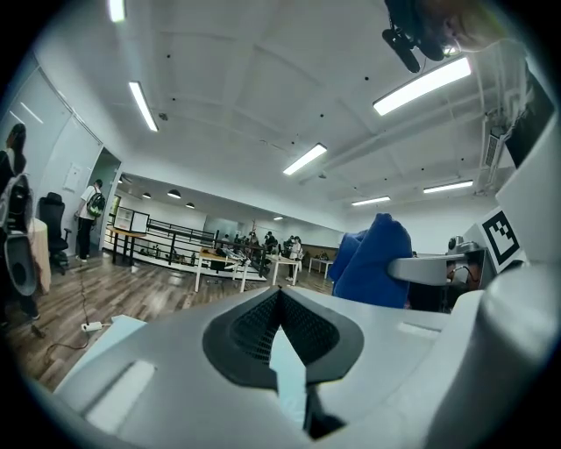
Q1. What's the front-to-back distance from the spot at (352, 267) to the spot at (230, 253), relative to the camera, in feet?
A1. 7.7 ft.

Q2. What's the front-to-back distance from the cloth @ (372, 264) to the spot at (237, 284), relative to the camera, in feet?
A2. 9.4 ft.

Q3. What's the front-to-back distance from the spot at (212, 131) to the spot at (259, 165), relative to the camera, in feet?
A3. 3.7 ft.

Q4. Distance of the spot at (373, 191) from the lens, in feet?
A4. 12.5 ft.

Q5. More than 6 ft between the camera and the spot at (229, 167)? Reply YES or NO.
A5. YES.

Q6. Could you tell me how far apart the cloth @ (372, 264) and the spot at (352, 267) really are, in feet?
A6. 0.1 ft.

